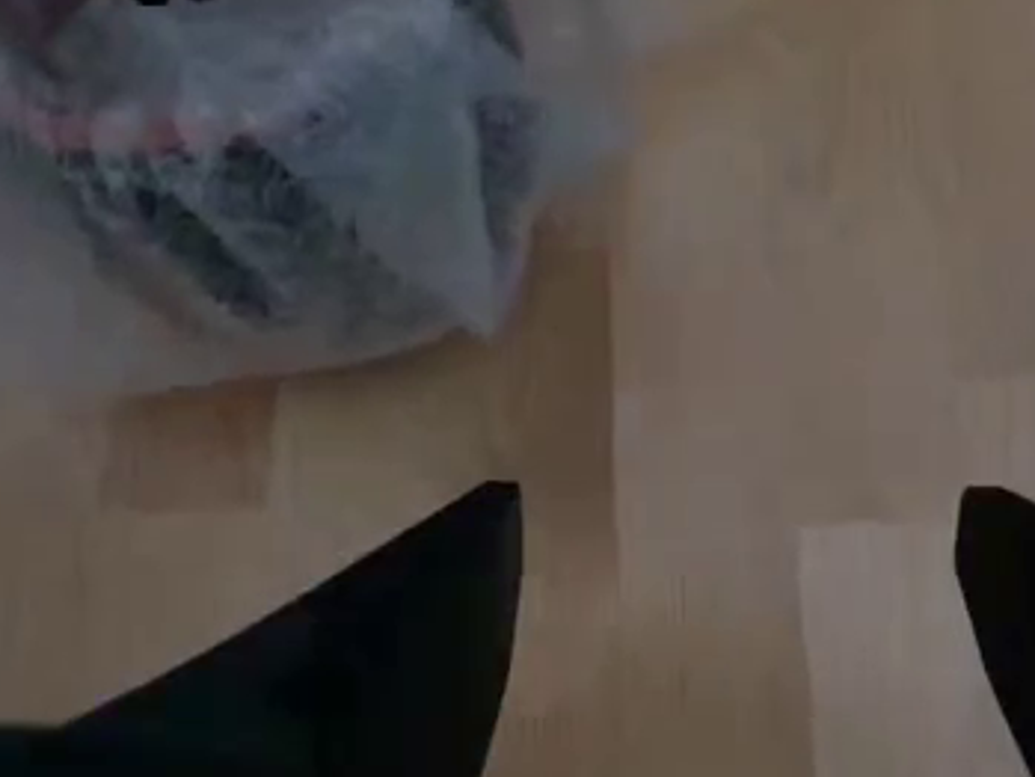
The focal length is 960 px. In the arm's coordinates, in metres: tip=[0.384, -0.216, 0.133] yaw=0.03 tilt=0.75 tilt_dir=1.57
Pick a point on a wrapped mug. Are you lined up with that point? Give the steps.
Wrapped mug: pixel (226, 114)
Where the gripper would land if lowered straight down: (682, 649)
Offset right in the picture ≈ -0.077 m
Offset up in the picture ≈ 0.069 m
Picture right, in the arm's axes = (cos(yaw), sin(yaw)) = (cos(0.03), sin(0.03)) = (1.000, 0.030)
Picture up, in the arm's axes = (-sin(yaw), cos(yaw)) = (-0.030, 1.000)
Move = offset right * picture right + offset up * picture up = -0.077 * (1.000, 0.030) + 0.069 * (-0.030, 1.000) = (-0.079, 0.067) m
Goal = tip + move = (0.384, -0.216) + (-0.079, 0.067) = (0.305, -0.149) m
Length of the move = sqrt((-0.079)^2 + 0.067^2) = 0.104 m
Lined up (within 0.02 m)? 0.104 >= 0.02, so no
